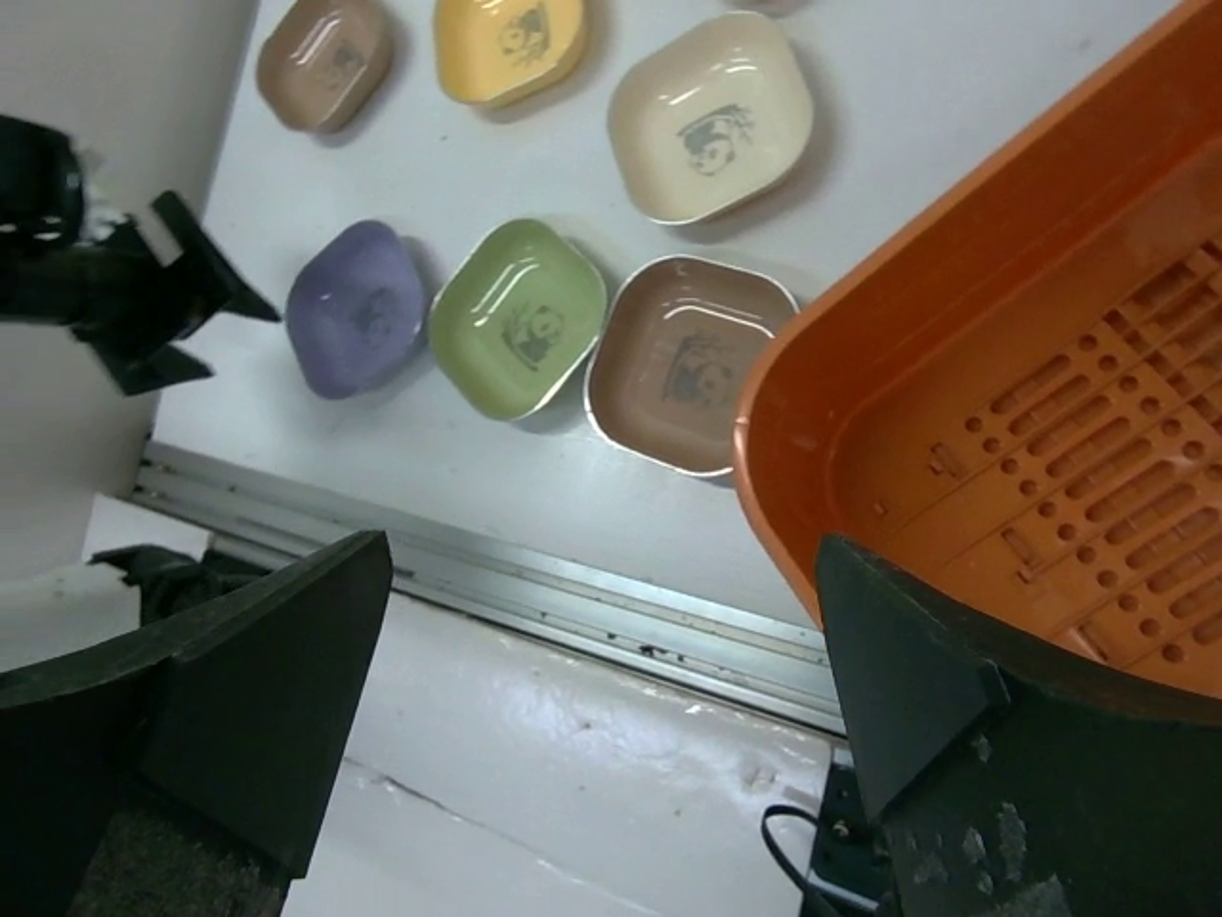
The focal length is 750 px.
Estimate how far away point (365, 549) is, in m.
0.138
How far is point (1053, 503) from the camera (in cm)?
43.5
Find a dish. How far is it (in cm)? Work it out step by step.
Location: (711, 119)
Edge pixels: (619, 164), (800, 74)
Span in the image = sqrt((800 - 619)^2 + (164 - 74)^2) = 202 px
True span ≈ 14.9 cm
Distance = focal length * true span / span in the image = 750 * 14.9 / 202 = 55.3 cm
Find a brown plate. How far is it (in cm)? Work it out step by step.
Location: (694, 319)
Edge pixels: (643, 454), (722, 263)
Span in the image = sqrt((722 - 643)^2 + (454 - 263)^2) = 207 px
True span ≈ 14.6 cm
Distance = focal length * true span / span in the image = 750 * 14.6 / 207 = 52.9 cm
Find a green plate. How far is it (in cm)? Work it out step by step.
Location: (516, 323)
Edge pixels: (458, 388), (575, 249)
Span in the image = sqrt((575 - 458)^2 + (388 - 249)^2) = 182 px
True span ≈ 14.6 cm
Distance = focal length * true span / span in the image = 750 * 14.6 / 182 = 60.2 cm
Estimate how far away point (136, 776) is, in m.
0.074
